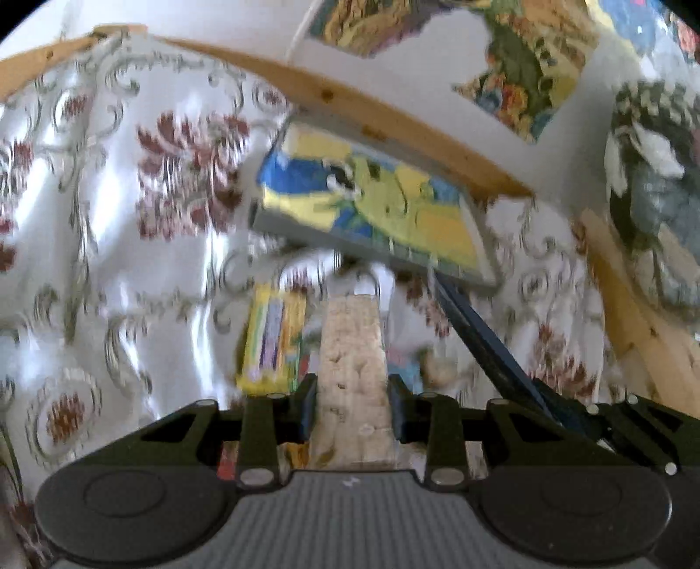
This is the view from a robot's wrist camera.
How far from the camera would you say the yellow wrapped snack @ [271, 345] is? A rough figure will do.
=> 29 cm
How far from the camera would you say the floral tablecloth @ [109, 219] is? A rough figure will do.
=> 22 cm
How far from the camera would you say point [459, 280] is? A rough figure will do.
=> 42 cm
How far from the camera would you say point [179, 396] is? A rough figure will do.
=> 23 cm
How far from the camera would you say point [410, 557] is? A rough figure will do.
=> 4 cm
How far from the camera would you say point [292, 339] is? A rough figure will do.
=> 30 cm
